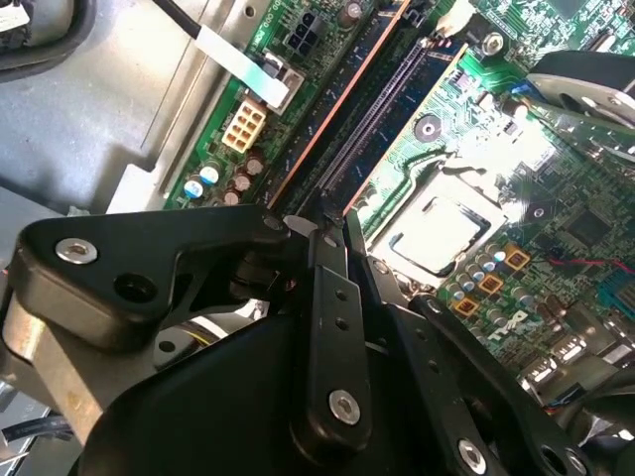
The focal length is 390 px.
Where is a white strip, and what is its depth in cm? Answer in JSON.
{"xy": [210, 42], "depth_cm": 13.6}
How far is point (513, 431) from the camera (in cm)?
7.9
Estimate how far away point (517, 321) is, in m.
0.232
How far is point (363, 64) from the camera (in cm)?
12.6
